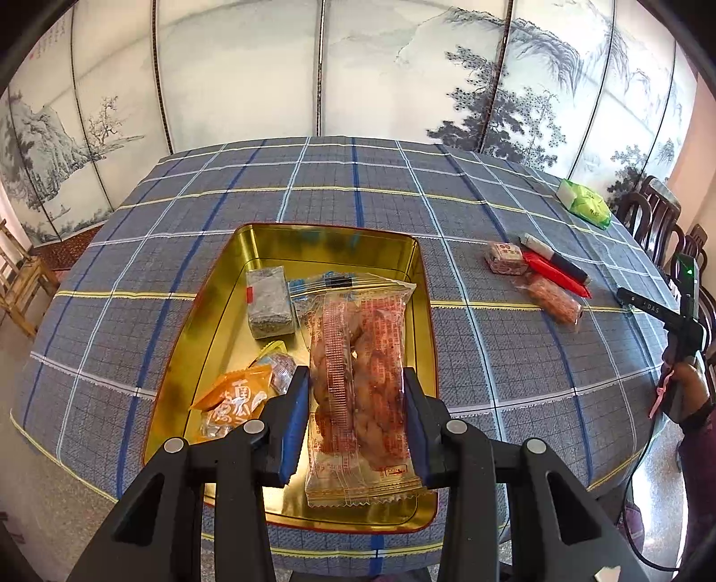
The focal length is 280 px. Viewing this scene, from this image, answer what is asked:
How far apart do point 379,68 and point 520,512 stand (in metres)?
0.835

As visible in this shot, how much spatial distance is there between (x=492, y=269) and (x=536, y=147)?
79.1cm

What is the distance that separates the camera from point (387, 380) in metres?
0.100

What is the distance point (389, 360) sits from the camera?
10.2cm

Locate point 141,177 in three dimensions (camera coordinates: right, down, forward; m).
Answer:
(-0.802, -0.473, 0.714)

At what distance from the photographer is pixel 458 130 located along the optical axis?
0.665 m

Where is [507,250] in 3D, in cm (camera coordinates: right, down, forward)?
(18.3, -6.5, 29.3)

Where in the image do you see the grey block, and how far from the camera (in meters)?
(268, 301), 0.215 meters

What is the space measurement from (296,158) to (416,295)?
39.5cm

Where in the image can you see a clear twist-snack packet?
(360, 385)

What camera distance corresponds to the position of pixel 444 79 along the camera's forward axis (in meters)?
0.544

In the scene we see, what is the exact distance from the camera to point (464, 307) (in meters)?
0.264

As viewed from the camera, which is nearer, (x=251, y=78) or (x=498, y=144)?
(x=251, y=78)

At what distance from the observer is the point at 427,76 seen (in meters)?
0.541

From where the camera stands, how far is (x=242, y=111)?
598 millimetres

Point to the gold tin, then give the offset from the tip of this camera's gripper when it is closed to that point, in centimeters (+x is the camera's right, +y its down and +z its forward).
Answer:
(210, 313), offset (-12.3, -2.7, 8.0)

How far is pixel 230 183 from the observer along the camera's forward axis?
40.0 cm

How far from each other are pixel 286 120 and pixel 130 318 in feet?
2.244

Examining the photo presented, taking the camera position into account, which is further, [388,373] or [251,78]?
[251,78]

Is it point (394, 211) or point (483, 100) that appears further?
point (483, 100)
